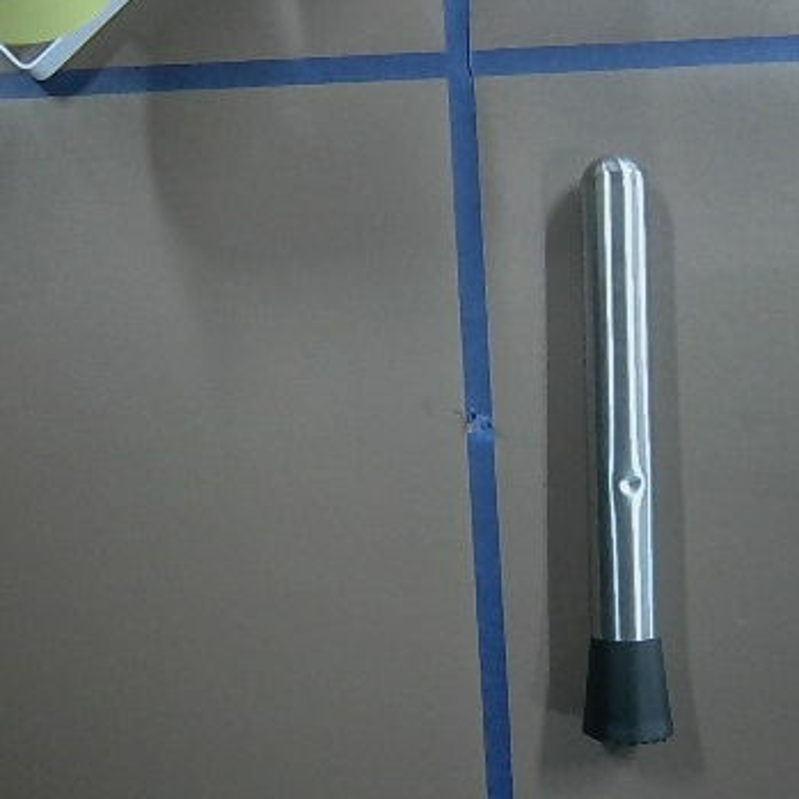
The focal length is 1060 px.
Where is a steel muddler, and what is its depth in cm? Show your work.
Pixel: (626, 465)
Opposite edges: (626, 159), (628, 747)
Apparent span = sqrt((628 - 626)**2 + (747 - 159)**2) = 588 px
Real span ~ 20.6 cm
Depth = focal length * real span / apparent span = 1060 * 20.6 / 588 = 37.1 cm
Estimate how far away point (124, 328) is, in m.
0.390
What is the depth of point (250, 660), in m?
0.391
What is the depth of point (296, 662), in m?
0.391
